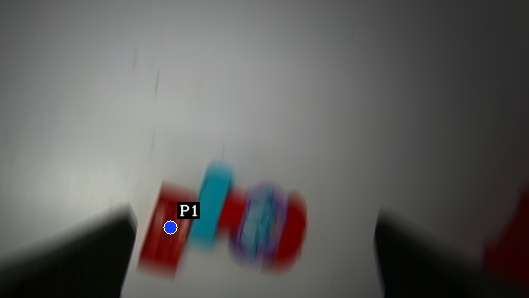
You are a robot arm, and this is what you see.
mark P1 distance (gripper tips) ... 223 mm
